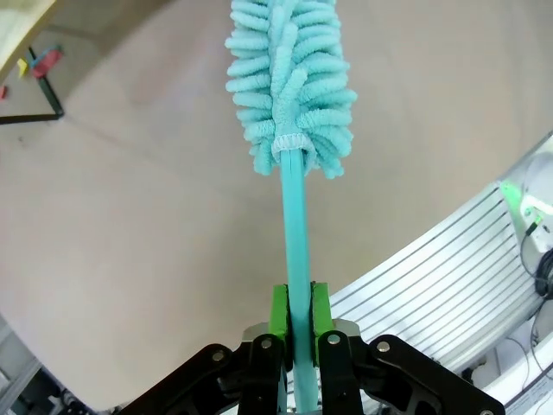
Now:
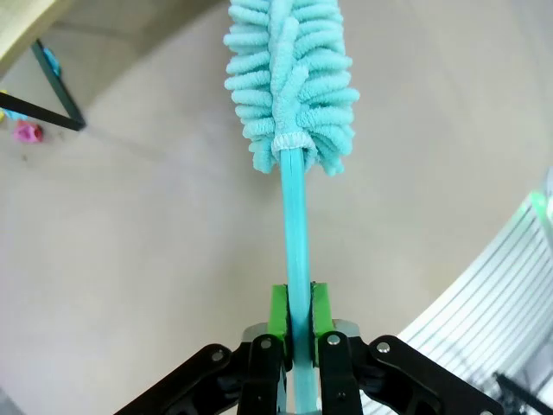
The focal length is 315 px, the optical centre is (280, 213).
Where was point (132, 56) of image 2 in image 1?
[98, 56]
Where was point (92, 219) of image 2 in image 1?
[72, 188]
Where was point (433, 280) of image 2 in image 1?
[352, 262]
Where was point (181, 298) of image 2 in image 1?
[136, 252]
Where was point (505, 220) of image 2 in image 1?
[443, 216]
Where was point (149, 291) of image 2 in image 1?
[113, 245]
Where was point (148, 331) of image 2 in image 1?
[113, 275]
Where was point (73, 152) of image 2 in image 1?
[57, 136]
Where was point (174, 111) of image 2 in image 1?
[130, 104]
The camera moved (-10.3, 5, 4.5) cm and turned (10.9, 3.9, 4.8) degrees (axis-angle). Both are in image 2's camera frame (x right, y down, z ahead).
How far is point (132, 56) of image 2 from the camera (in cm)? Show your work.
In image 1: (98, 56)
Lens distortion: too large to triangulate
Estimated depth ~ 27.2 cm
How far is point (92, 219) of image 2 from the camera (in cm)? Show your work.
In image 1: (72, 188)
Lens distortion: too large to triangulate
Estimated depth ~ 28.2 cm
